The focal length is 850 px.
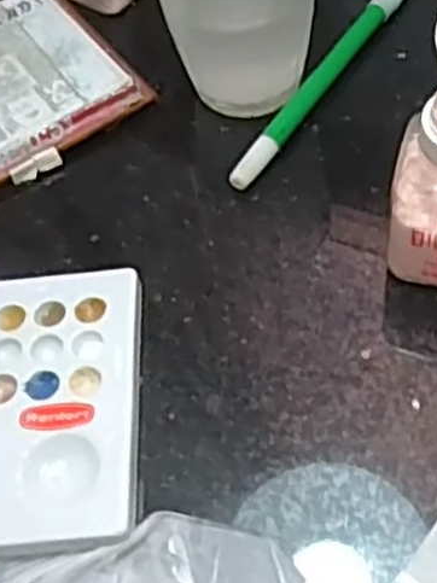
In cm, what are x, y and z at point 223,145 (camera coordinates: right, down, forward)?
(0.2, -5.8, 34.0)

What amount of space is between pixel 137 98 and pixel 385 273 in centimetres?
12.8

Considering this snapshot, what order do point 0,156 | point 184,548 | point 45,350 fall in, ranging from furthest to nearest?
point 0,156 → point 45,350 → point 184,548

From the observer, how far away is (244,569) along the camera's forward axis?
0.248 metres

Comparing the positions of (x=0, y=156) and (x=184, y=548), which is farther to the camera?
(x=0, y=156)

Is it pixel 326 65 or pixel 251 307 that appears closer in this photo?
pixel 251 307

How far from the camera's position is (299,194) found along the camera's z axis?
1.056 feet

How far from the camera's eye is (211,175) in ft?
1.091

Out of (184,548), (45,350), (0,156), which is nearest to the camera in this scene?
(184,548)

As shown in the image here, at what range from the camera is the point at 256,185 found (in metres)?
0.325

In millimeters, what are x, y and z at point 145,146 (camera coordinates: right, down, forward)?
(-29, -58, 346)

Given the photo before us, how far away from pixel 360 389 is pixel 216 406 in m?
0.047

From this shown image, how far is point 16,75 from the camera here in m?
0.354

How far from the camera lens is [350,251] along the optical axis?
0.305 m

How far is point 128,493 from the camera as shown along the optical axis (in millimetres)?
255

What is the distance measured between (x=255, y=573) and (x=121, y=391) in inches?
2.72

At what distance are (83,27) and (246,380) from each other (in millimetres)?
184

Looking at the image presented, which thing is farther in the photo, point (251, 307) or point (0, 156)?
point (0, 156)

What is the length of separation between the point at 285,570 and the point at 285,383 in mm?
60

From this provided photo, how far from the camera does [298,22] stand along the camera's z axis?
1.052 ft

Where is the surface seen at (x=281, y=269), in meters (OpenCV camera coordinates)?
(0.023, -0.008, 0.305)

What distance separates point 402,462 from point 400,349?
0.040 metres

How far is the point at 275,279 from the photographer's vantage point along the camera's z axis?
0.993ft
